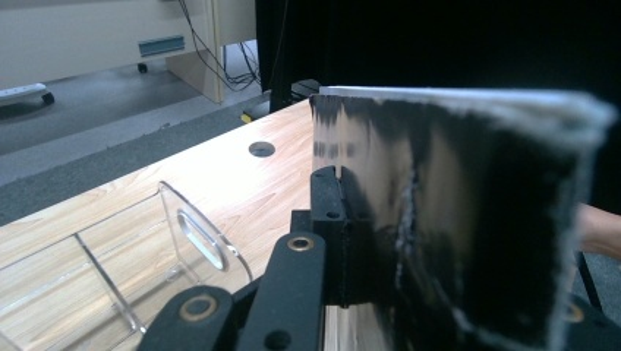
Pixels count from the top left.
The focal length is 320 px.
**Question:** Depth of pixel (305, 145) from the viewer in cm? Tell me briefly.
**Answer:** That's 62.4 cm.

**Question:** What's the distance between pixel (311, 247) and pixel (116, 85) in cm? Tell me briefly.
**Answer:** My estimate is 220.0 cm.

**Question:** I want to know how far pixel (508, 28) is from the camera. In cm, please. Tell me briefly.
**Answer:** The depth is 98.1 cm.

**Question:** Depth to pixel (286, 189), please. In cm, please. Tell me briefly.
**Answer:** That's 52.5 cm.

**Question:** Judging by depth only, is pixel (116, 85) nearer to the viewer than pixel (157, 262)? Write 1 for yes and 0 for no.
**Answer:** 0

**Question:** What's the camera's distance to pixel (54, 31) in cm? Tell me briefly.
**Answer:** It's about 115.7 cm away.

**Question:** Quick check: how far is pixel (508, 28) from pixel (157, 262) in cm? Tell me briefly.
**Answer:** About 114.9 cm, straight-line.

